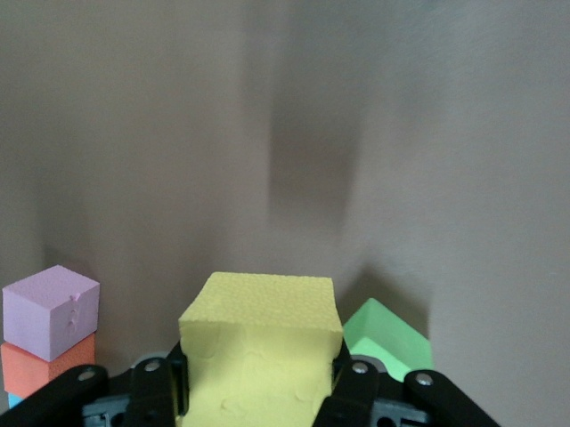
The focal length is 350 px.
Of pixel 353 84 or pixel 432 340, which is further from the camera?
pixel 432 340

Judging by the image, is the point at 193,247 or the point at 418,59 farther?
the point at 193,247

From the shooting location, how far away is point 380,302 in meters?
0.289

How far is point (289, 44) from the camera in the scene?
258 millimetres

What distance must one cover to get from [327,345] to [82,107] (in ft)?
1.071

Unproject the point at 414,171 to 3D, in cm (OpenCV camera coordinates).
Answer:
(9.4, -3.4, 25.6)

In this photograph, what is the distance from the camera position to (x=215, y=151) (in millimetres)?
296

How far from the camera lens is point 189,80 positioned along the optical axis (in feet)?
0.942

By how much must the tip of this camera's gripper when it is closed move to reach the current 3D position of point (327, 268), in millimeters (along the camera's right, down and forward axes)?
(44, -19, 130)

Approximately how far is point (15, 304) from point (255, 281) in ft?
1.015

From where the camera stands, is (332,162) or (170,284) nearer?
(332,162)

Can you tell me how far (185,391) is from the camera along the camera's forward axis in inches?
4.98

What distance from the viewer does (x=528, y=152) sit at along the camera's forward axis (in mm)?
233

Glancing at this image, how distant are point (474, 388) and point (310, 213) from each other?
19.9cm

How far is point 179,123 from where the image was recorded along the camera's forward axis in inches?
11.77

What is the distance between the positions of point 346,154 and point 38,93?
0.997 feet

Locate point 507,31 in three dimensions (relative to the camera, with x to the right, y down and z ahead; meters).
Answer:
(0.141, -0.120, 0.220)

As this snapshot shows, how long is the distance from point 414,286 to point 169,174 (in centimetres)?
23.4

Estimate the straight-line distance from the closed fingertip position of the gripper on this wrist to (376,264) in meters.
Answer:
0.146

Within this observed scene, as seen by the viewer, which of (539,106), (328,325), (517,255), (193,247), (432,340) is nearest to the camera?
(328,325)

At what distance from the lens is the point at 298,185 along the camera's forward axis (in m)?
0.283

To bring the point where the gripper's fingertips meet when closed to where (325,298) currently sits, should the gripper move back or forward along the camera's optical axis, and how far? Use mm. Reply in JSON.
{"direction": "back", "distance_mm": 23}

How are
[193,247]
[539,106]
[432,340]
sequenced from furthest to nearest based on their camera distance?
[193,247], [432,340], [539,106]

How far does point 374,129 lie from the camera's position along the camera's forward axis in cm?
25.6

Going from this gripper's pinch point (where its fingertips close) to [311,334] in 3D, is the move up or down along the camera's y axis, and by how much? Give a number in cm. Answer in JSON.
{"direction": "up", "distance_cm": 2.2}

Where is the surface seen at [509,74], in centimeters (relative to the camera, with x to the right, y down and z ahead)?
(14.6, -9.4, 22.5)

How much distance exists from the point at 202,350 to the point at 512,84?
24.7 cm
